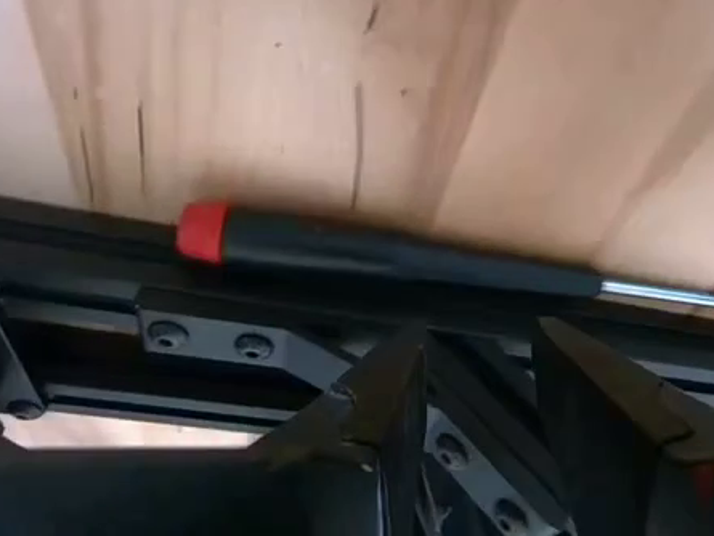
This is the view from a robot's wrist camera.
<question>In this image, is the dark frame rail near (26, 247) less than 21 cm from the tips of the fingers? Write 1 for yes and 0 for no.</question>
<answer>1</answer>
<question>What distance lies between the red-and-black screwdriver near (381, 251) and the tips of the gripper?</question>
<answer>35 mm</answer>
